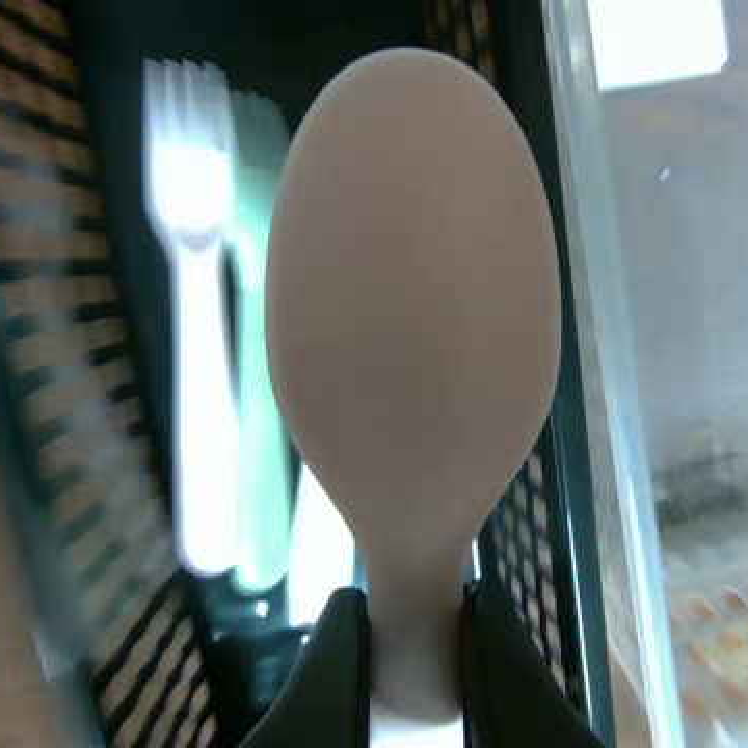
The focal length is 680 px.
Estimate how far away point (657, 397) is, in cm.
24.8
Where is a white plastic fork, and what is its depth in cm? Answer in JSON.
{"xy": [185, 96], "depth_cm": 20.4}
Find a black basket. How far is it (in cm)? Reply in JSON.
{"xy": [57, 291], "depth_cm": 16.8}
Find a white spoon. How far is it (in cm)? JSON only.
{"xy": [412, 269], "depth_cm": 7.5}
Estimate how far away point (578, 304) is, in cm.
16.0
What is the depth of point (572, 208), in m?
0.152
